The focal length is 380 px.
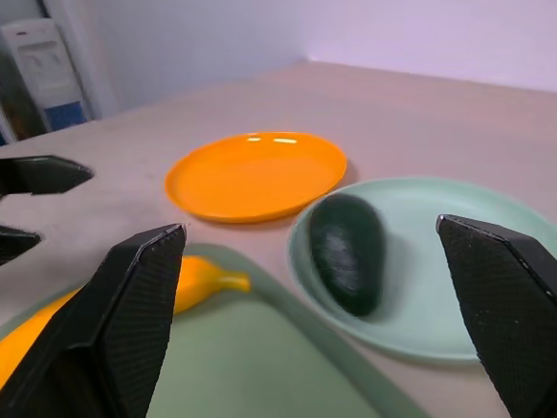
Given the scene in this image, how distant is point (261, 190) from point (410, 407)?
0.250 metres

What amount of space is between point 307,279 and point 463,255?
168mm

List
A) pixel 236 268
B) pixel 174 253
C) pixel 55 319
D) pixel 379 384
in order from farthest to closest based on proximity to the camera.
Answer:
pixel 236 268 > pixel 379 384 > pixel 174 253 > pixel 55 319

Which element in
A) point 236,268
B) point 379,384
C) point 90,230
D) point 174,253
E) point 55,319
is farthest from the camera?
point 90,230

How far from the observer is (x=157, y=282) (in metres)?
0.080

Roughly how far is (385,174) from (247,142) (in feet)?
0.612

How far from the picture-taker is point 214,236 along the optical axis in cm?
33.3

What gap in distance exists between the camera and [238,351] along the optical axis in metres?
0.228

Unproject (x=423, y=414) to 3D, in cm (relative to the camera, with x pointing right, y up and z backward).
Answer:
(7.1, -10.1, -18.4)

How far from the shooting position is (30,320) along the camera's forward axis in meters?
0.217

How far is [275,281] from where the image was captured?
0.276 m

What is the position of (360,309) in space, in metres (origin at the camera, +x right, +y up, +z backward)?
(0.050, -0.062, -0.232)

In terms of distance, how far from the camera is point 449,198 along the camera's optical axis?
326 millimetres

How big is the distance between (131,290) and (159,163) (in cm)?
44.8

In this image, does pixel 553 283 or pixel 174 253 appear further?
pixel 174 253

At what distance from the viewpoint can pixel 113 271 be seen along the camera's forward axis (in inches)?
2.73

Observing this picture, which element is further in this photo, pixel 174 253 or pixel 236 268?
pixel 236 268

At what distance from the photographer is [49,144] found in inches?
25.29

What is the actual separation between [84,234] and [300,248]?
0.219m

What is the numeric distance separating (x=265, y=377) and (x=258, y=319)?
43 mm

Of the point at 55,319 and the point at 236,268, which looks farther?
the point at 236,268

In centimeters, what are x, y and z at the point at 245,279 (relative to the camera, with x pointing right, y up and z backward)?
(-2.2, -4.8, -25.4)

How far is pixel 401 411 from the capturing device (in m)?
0.186
